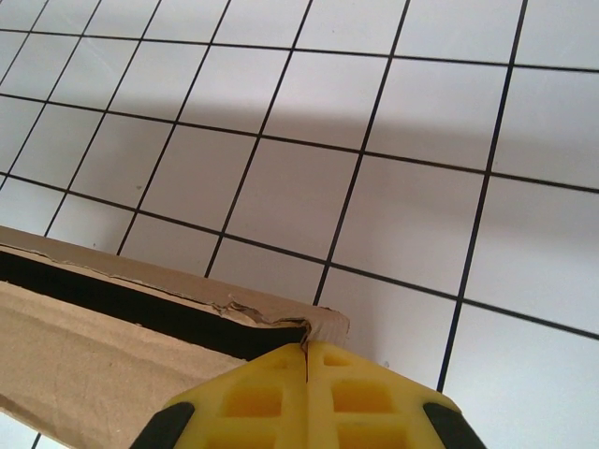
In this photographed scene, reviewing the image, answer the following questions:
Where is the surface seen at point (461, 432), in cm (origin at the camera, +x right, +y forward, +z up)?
(2.4, 5.5, -3.1)

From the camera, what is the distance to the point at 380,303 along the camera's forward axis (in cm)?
27.4

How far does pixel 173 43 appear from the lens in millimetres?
421

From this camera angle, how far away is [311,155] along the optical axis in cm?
32.8

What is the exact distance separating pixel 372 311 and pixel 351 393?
211mm

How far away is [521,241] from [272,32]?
31.0 centimetres

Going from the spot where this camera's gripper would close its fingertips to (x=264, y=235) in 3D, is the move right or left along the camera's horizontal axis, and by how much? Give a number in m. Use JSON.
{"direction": "left", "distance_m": 0.032}

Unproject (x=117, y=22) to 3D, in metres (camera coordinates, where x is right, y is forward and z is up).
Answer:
(-0.228, 0.460, 0.258)

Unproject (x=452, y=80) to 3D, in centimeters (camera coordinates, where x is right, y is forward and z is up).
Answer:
(13.1, 31.3, 12.6)

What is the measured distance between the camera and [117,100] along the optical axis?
0.42m

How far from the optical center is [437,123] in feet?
1.00

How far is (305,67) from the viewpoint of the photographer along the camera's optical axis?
1.179 ft

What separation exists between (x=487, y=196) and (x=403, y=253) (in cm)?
7.6

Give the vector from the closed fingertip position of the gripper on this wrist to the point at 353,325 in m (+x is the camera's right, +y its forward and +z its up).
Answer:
(0.038, 0.182, -0.037)

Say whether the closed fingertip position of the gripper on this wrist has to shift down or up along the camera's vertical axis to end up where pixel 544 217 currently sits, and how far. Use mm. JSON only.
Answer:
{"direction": "up", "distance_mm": 42}

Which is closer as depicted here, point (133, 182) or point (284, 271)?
point (284, 271)

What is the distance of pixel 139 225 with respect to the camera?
35.5 cm

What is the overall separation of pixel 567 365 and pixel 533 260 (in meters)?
0.07

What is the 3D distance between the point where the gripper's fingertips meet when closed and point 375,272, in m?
0.20

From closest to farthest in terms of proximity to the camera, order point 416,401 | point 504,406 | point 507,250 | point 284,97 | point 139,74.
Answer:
point 416,401 < point 504,406 < point 507,250 < point 284,97 < point 139,74

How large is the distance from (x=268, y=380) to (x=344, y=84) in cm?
31.8

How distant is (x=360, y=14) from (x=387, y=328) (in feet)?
0.98

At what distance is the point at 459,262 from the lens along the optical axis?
0.27 meters

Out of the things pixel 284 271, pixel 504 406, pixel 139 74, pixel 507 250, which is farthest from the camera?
pixel 139 74

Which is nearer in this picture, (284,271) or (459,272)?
(459,272)

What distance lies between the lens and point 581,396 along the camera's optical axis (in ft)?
0.74

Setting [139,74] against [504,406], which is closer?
[504,406]
